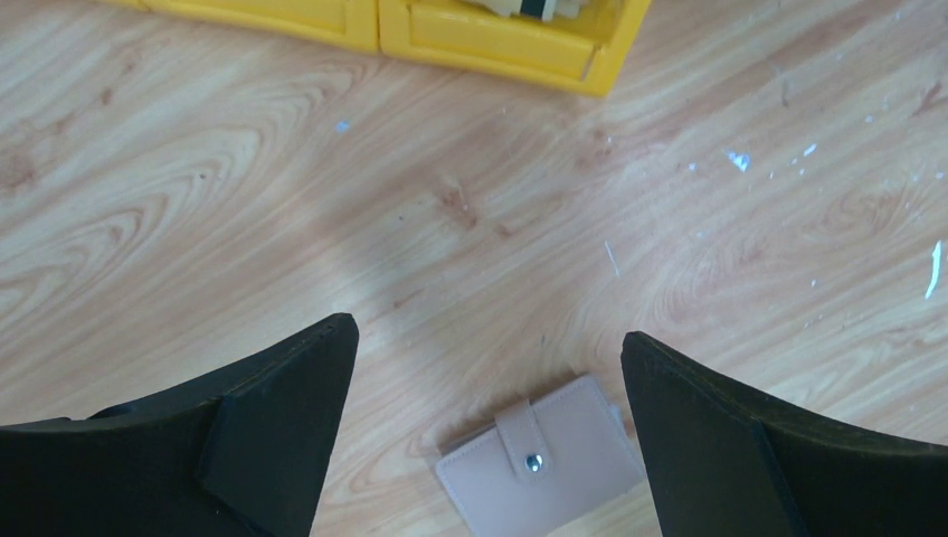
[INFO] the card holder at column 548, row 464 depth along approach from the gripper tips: 10 millimeters
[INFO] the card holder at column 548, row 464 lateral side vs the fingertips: Right
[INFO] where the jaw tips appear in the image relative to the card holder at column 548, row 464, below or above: Above
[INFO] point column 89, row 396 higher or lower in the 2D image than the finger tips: Lower
